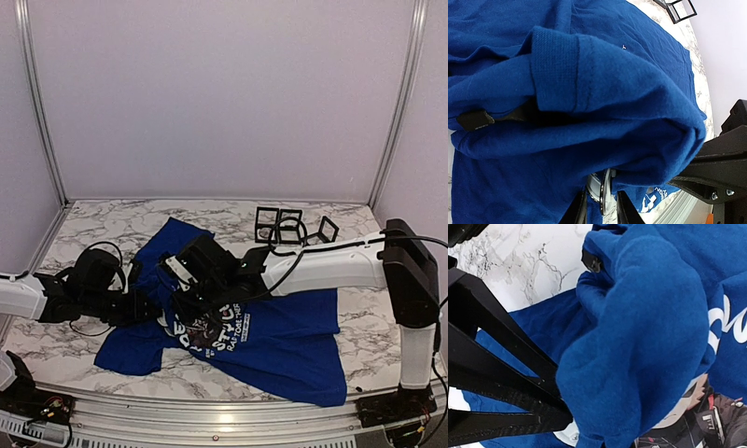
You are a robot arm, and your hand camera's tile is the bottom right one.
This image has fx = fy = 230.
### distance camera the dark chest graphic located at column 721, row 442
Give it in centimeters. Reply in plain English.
The distance from the camera to the dark chest graphic located at column 721, row 442 is 13.4 cm.

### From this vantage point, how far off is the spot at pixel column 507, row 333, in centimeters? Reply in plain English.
The spot at pixel column 507, row 333 lies at roughly 10.4 cm from the camera.

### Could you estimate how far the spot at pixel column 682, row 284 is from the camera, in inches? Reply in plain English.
The camera is separated from the spot at pixel column 682, row 284 by 3.1 in.

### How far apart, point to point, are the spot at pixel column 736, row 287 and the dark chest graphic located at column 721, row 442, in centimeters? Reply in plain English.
Going straight from the spot at pixel column 736, row 287 to the dark chest graphic located at column 721, row 442 covers 10.9 cm.

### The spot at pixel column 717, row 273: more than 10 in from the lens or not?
no

